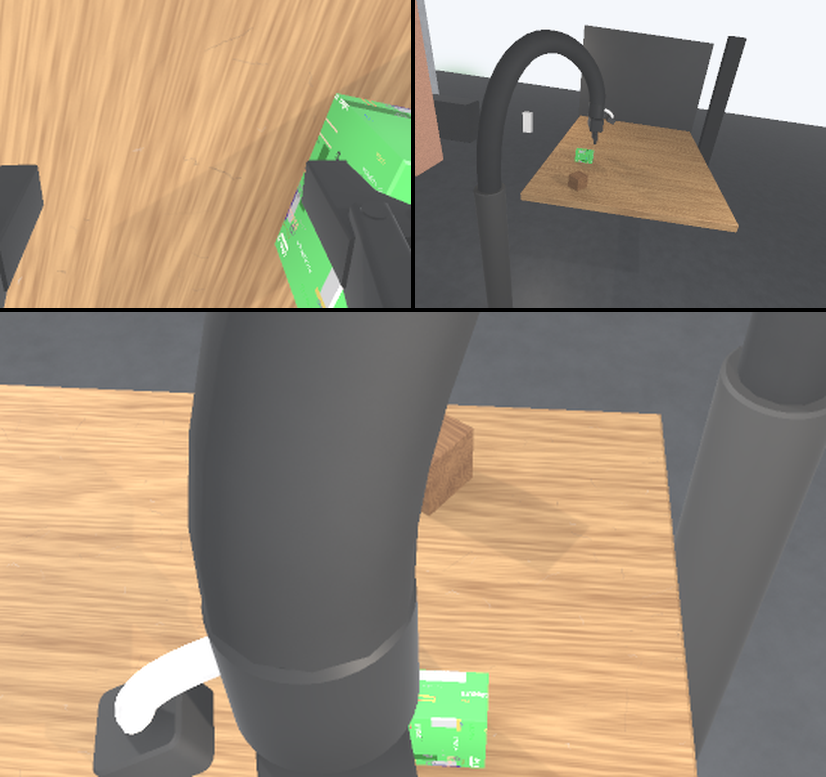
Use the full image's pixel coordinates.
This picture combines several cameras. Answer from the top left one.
Ignoring sideways offset, the box seen at (390, 169) is ahead of the fingertips along the gripper's axis by 2.1 centimetres.
The left/right gap between the gripper fingers and the box seen at (390, 169) measures 6.2 centimetres right.
